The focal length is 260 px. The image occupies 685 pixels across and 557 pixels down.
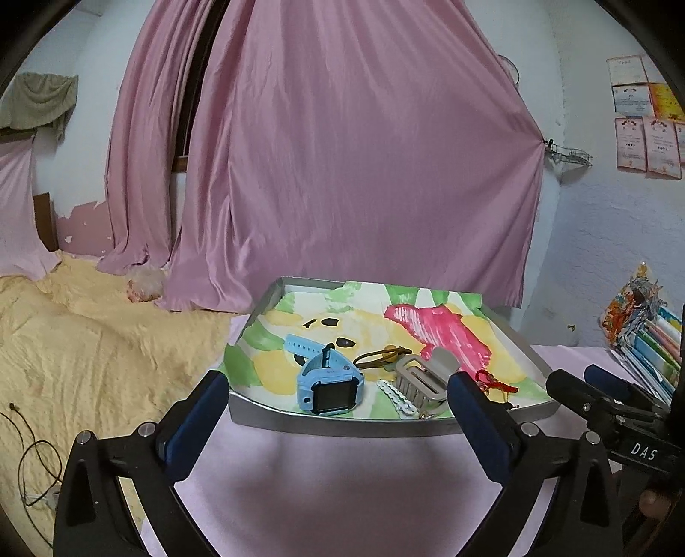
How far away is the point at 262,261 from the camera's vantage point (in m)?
0.873

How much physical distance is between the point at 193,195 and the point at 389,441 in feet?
3.376

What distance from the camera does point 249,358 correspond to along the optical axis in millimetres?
228

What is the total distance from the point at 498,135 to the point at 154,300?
5.271 feet

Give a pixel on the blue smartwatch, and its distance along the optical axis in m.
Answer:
[331,384], 0.190 m

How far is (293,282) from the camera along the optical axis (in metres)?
0.390

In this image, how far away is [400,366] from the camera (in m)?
0.231

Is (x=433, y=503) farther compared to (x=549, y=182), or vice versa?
(x=549, y=182)

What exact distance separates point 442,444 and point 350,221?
87.7 cm

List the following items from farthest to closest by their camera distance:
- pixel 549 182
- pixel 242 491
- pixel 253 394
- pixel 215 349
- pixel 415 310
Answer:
pixel 549 182 → pixel 215 349 → pixel 415 310 → pixel 253 394 → pixel 242 491

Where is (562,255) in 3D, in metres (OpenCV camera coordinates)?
(1.175, -0.229, 1.002)

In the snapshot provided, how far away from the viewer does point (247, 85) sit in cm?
69.9

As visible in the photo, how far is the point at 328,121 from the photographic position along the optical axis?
82.8 cm

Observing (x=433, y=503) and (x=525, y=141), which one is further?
(x=525, y=141)

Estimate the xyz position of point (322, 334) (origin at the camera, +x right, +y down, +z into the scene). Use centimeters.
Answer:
(-2.0, 4.3, 31.6)

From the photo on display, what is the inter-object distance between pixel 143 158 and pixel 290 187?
33.01 inches

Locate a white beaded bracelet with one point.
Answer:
[398, 396]

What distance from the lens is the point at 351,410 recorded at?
211mm

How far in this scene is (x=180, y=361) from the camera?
1.861ft

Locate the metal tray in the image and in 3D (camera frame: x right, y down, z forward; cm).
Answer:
(338, 424), at (0.0, 9.0, 17.3)
